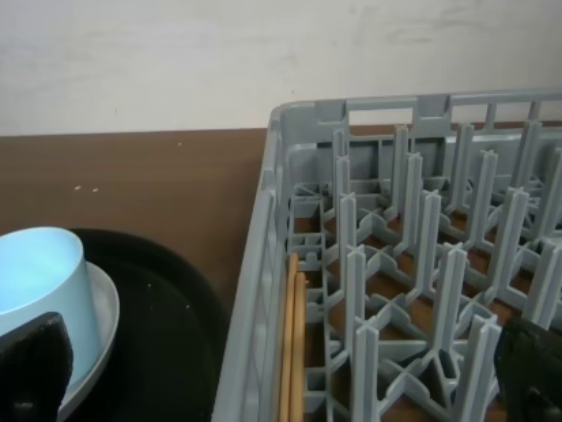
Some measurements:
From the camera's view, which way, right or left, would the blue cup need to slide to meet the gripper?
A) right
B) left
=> A
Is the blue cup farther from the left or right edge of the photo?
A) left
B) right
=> B
